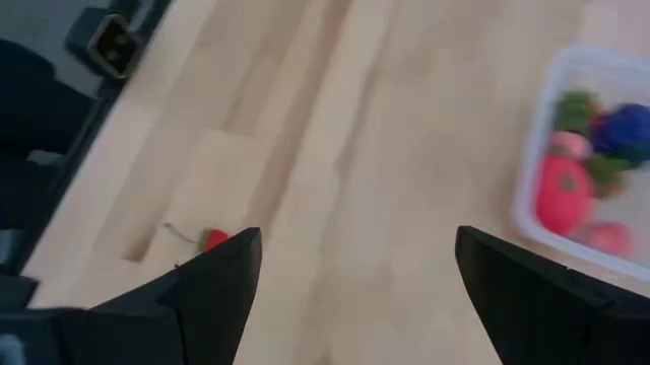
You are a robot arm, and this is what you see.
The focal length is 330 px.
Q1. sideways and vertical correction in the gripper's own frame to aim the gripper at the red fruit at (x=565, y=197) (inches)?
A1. 6.3 in to the right, 1.4 in down.

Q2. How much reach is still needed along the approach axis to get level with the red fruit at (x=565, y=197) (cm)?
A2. 12.2 cm.

